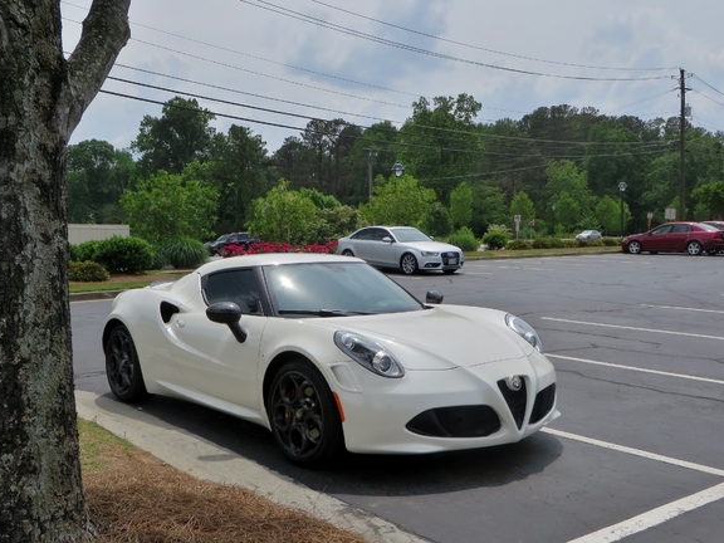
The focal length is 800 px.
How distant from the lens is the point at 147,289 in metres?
7.21

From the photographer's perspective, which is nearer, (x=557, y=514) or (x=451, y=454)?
(x=557, y=514)

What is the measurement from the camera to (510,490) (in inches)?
187

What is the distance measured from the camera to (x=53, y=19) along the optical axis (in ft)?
11.6

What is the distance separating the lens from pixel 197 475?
16.2ft

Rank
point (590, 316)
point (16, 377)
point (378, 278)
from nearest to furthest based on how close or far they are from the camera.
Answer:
point (16, 377) → point (378, 278) → point (590, 316)

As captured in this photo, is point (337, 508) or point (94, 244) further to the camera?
point (94, 244)

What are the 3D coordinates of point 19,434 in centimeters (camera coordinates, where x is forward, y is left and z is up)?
(331, 142, -68)

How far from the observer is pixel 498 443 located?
16.3 feet

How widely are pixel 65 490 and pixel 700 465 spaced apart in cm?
396

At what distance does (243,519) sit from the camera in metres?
3.81

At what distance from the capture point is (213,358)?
602 cm

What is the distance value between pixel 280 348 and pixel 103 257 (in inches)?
729

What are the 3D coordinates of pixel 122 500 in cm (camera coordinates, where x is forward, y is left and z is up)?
(394, 119, -114)

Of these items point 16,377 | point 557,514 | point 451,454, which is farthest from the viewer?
point 451,454

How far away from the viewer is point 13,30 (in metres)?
3.35

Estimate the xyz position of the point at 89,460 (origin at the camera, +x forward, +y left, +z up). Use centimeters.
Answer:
(499, 171, -119)

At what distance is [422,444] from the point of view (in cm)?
482

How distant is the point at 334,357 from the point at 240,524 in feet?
4.93

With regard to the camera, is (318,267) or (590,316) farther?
(590,316)

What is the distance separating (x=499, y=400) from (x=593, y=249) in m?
39.3

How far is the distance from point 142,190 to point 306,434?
30407 millimetres

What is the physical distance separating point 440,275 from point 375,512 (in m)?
19.5
